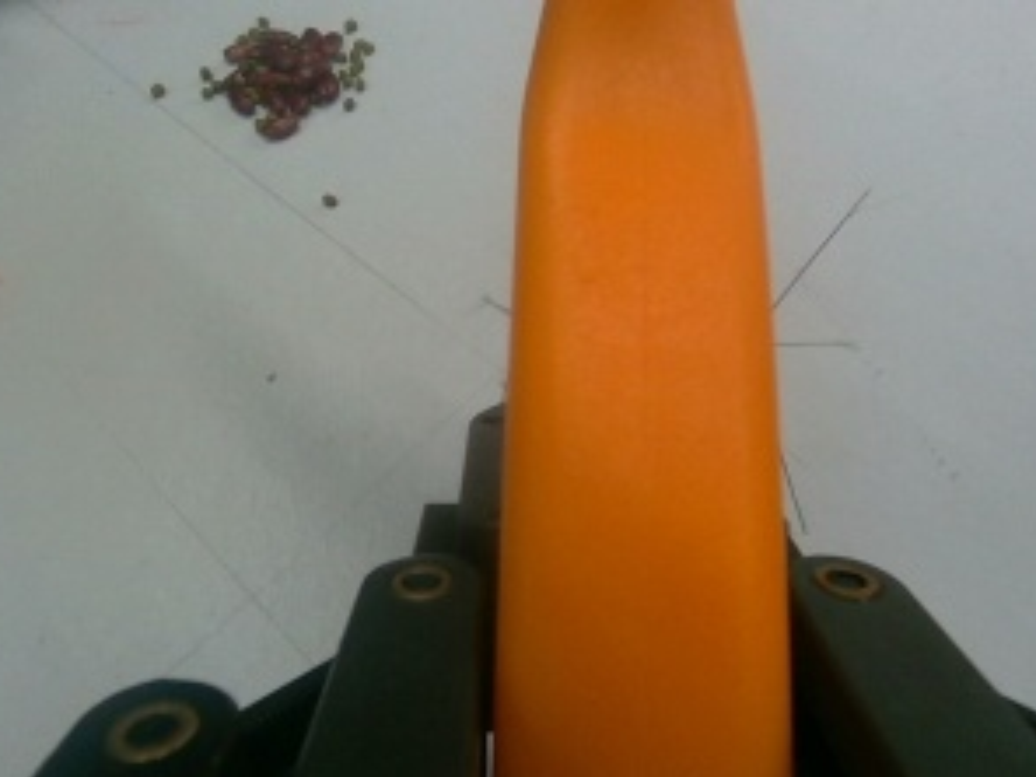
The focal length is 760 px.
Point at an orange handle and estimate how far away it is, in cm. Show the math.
Pixel: (642, 631)
Edges: (509, 420), (775, 420)
Apparent span = 775 - 509 = 266 px
Physical span ≈ 2.5 cm
Distance from the camera = focal length * physical span / apparent span = 760 * 2.5 / 266 = 7.1 cm
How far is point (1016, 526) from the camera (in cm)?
19.3
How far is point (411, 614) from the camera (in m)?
0.073
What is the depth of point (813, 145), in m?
0.260
